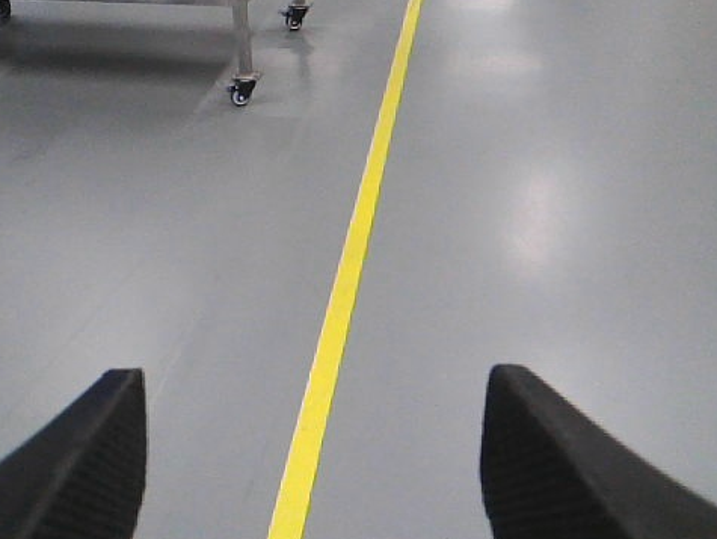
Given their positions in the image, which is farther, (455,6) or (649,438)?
(455,6)

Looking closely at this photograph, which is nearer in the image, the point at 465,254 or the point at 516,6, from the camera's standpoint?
the point at 465,254

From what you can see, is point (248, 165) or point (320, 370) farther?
point (248, 165)

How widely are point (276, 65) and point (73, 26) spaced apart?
108.0cm

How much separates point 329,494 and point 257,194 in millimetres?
1025

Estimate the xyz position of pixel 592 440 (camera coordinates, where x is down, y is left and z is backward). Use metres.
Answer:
(0.021, -0.029, -0.097)

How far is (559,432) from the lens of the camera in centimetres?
9.8

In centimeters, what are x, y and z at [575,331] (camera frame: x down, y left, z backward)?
(13.1, -46.3, -164.3)

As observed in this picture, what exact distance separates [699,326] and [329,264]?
32.45 inches

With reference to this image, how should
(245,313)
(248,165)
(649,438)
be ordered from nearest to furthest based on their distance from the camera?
(649,438) < (245,313) < (248,165)

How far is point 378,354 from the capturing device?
1588 millimetres

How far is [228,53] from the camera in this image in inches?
116.42

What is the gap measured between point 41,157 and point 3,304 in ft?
2.416

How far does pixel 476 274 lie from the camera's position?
5.922ft

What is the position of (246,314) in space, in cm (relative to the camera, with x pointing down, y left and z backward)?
(10.3, 25.4, -168.9)

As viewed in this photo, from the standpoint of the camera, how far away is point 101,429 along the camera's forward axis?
0.094m

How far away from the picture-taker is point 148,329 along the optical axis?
5.413 feet

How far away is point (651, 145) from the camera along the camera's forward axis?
2.295 m

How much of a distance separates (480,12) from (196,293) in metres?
2.135

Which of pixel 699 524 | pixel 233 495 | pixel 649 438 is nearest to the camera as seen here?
pixel 699 524

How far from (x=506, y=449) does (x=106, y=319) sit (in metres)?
1.678

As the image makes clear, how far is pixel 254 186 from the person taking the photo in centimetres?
213.6

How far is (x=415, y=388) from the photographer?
59.47 inches
